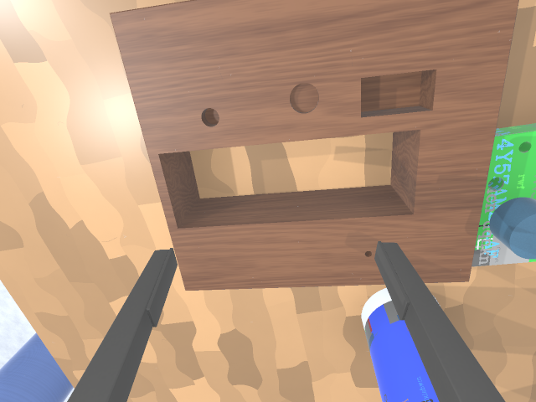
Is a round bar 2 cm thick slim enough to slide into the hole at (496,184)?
no

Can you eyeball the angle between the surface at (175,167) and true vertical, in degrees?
0°

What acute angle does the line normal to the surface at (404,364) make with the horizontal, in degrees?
0°

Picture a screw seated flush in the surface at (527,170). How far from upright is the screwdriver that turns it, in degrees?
0°

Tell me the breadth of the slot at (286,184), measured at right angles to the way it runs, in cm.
5 cm

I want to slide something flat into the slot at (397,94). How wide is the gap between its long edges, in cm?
2 cm

